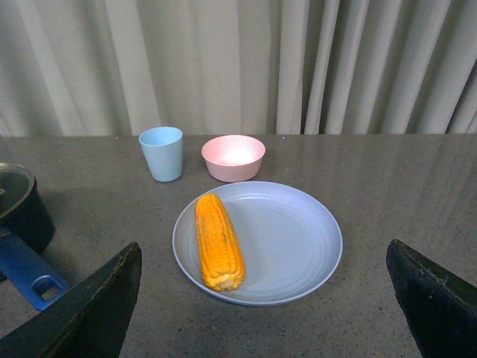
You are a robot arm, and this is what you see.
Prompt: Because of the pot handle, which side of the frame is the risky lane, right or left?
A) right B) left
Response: B

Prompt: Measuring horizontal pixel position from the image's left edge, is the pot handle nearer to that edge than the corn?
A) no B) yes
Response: B

